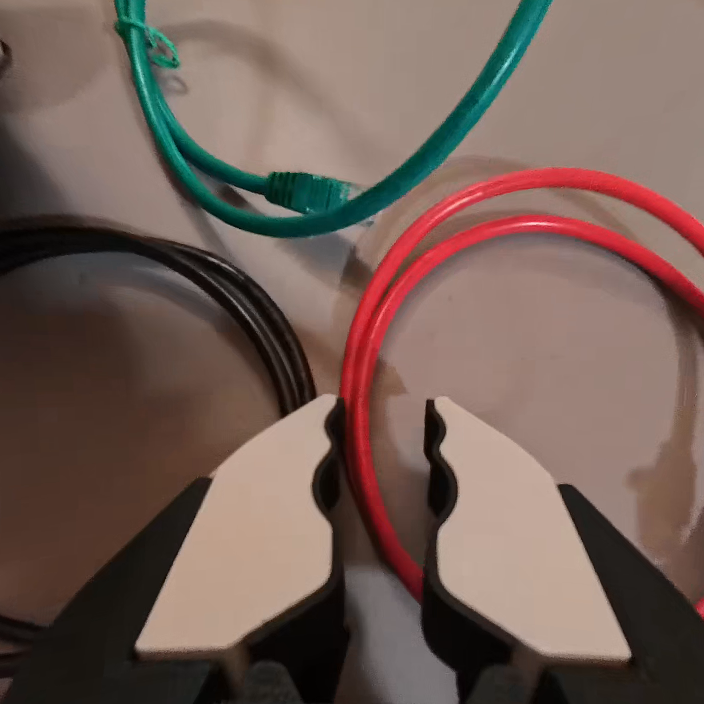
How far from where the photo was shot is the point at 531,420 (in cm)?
15.5

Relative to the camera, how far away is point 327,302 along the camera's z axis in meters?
0.17

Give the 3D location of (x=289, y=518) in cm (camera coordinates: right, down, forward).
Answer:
(-1.1, 3.1, 8.2)

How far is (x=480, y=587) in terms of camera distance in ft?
0.22

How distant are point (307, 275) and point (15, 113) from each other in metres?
0.12

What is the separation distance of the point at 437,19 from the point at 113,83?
13.2 centimetres

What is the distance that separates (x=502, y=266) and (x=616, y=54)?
117mm

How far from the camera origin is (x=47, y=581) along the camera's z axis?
13.5cm

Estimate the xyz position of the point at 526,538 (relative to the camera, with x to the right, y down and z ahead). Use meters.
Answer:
(0.031, 0.033, 0.075)

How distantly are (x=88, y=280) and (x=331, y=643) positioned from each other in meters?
0.15

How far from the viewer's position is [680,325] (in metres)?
0.17

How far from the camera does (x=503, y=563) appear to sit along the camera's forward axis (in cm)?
7.1

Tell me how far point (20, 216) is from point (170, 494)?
112mm

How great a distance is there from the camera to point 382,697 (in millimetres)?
122

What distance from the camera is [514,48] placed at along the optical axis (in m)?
0.10

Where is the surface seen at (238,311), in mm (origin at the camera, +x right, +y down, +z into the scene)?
(-36, -11, 157)

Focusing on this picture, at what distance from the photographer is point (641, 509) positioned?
5.64 inches
